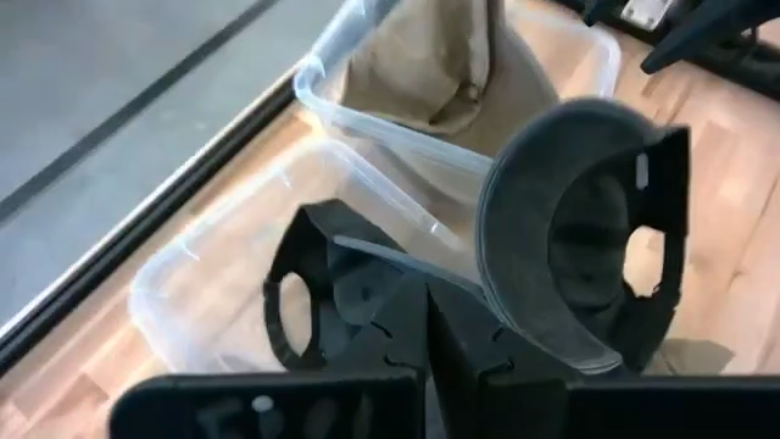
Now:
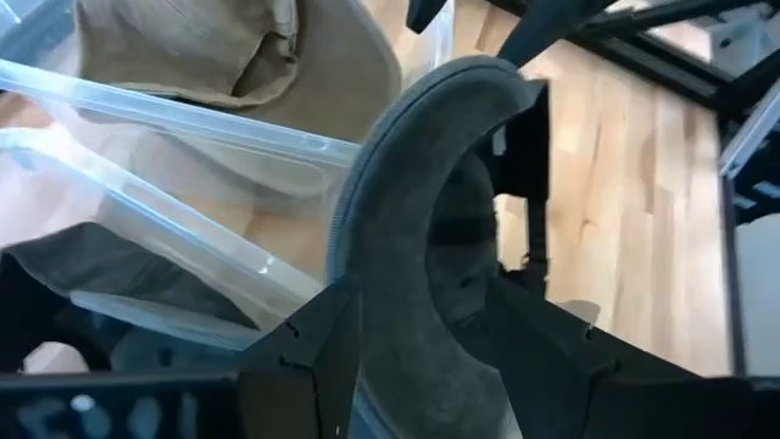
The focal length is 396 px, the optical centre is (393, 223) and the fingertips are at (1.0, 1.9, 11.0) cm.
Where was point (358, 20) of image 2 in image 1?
[534, 73]
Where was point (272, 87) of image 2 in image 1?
[459, 120]
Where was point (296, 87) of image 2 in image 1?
[477, 121]
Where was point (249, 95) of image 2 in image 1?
[441, 124]
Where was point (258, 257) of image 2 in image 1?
[431, 222]
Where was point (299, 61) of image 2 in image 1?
[481, 103]
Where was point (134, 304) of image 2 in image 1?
[372, 246]
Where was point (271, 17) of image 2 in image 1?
[467, 70]
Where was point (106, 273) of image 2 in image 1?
[350, 229]
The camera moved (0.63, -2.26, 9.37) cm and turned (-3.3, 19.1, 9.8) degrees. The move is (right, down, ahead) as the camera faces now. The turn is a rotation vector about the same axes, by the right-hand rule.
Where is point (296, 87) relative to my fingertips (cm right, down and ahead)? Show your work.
In image 1: (477, 121)
Lens distortion: small
Without the rotation = (477, 121) rotated by (3.3, -19.1, -9.8) degrees = (324, 95)
Disparity in x = 324 - 296 = 28 px
Pixels from centre = 324 - 393 = -69 px
Depth = (focal length * move right - pixels from centre * move ahead) / disparity = (396 * 0.63 - (-69) * 9.37) / 28 = (249.48 - (-646.53)) / 28 = 896.01 / 28 = 32.0 cm
Right of the camera = (x - centre x) * depth / focal length = (296 - 393) * 32.0 / 396 = -7.8 cm
Down from the camera = (y - centre y) * depth / focal length = (87 - 223) * 32.0 / 396 = -11.0 cm
From the fingertips = (right, down, depth) - fingertips = (-7.8, -11.0, 32.0) - (1.0, 1.9, 11.0) = (-8.8, -12.9, 21.0) cm
Between the fingers? no
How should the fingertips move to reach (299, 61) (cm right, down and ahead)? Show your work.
In image 1: (481, 103)
Lens distortion: small, but the parallax is too slight for a reliable depth
Depth by eye ≈ 30.8 cm
Right of the camera = (x - centre x) * depth / focal length = (299 - 393) * 30.8 / 396 = -7.3 cm
Down from the camera = (y - centre y) * depth / focal length = (61 - 223) * 30.8 / 396 = -12.6 cm
From the fingertips = (right, down, depth) - fingertips = (-7.3, -12.6, 30.8) - (1.0, 1.9, 11.0) = (-8.3, -14.5, 19.8) cm
Between the fingers? no
